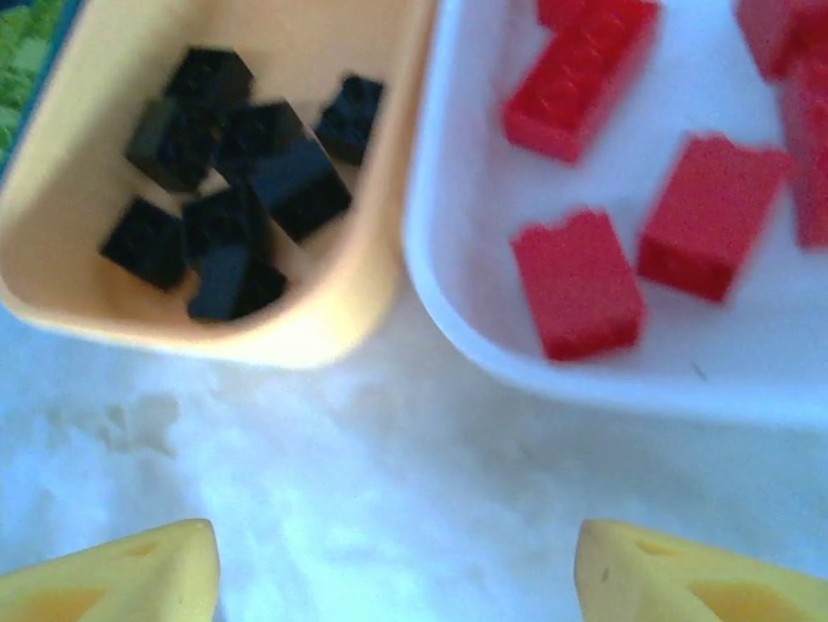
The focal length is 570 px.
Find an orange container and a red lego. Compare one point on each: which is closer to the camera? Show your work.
Orange container: pixel (300, 36), depth ≈ 28.8 cm
Red lego: pixel (586, 304), depth ≈ 16.9 cm
Depths: 16.9 < 28.8
Closer to the camera: red lego
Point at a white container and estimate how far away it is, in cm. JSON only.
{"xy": [768, 357], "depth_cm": 17.7}
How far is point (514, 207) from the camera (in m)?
0.220
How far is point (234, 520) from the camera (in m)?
0.219
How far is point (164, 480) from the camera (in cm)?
23.4
